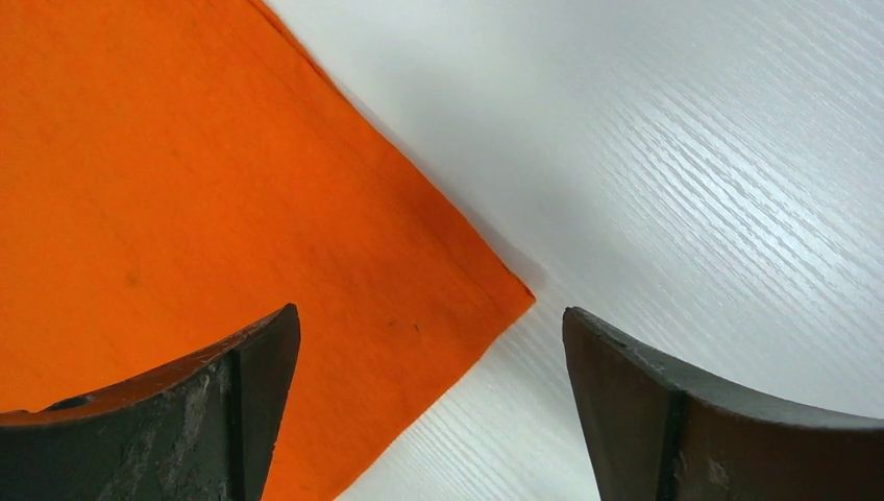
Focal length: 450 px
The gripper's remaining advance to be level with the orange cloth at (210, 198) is 3.5 in.
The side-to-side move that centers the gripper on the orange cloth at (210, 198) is 4.5 in left.
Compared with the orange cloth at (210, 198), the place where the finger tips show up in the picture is lower.
